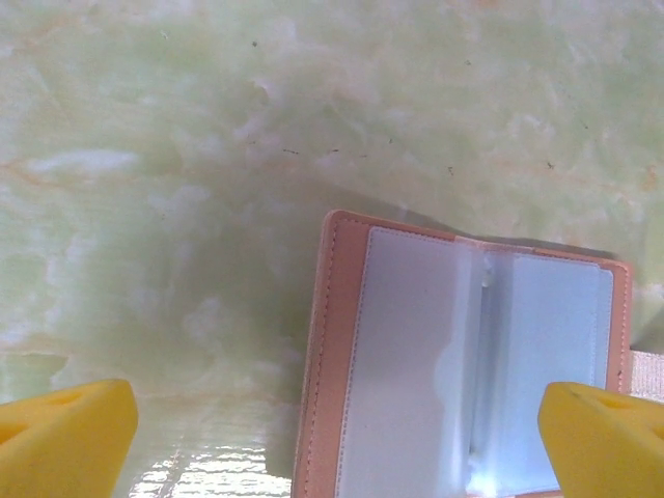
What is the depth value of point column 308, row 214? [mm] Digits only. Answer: 150
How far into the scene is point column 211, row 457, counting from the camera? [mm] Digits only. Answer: 136
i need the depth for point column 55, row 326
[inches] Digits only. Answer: 4.9
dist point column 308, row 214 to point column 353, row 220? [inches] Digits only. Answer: 0.7
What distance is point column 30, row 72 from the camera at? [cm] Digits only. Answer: 12.4
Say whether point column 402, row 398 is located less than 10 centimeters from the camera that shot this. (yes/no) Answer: No.
